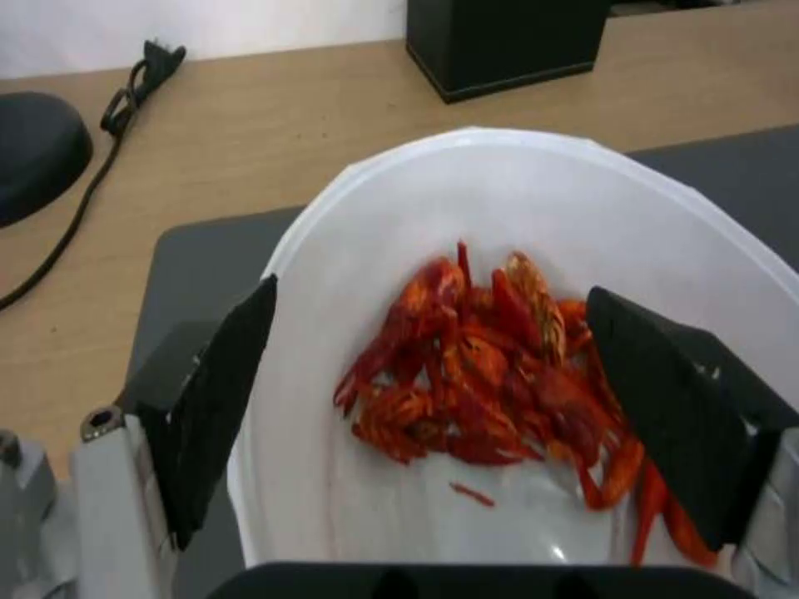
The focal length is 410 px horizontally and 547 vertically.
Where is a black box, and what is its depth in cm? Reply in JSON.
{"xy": [475, 47], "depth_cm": 42.2}
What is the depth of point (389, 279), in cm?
22.9
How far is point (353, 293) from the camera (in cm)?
21.3
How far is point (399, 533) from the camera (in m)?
0.198
